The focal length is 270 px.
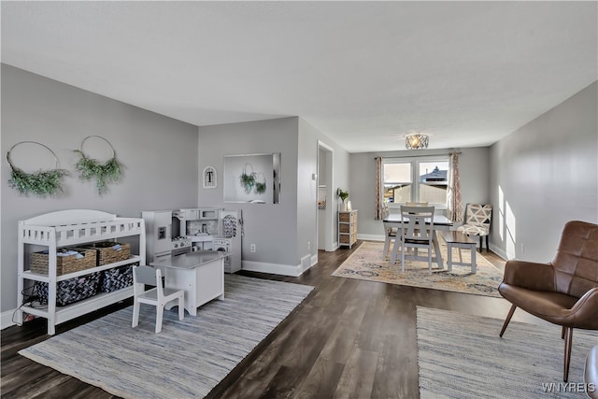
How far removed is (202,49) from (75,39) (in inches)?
34.7

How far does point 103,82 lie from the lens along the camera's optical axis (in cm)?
275

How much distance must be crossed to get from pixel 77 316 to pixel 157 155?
2.17 meters

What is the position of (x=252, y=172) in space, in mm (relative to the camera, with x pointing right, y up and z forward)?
(-727, 426, 4254)

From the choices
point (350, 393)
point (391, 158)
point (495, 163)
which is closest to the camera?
point (350, 393)

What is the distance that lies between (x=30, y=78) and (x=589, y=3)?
168 inches

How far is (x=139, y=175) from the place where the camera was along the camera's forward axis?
3.60 metres

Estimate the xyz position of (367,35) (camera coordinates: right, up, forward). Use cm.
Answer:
(48, 114, 188)

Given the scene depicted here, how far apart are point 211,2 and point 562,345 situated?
3514mm

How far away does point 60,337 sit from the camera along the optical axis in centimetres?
222

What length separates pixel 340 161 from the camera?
21.0 ft

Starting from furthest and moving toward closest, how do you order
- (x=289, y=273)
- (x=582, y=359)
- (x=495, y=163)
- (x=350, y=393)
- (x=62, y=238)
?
1. (x=495, y=163)
2. (x=289, y=273)
3. (x=62, y=238)
4. (x=582, y=359)
5. (x=350, y=393)

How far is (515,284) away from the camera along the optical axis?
2262mm

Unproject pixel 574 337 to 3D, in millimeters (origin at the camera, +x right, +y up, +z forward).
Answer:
(2338, -1175, 2299)

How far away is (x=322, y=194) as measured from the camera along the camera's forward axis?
5.89 metres

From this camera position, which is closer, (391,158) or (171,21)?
(171,21)

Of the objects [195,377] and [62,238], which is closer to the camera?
[195,377]

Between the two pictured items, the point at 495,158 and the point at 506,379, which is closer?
the point at 506,379

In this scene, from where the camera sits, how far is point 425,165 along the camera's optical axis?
679cm

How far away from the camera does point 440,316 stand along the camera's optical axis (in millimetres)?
2678

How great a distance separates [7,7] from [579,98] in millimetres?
4865

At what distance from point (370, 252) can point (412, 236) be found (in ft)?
4.16

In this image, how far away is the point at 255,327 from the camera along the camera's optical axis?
8.00ft
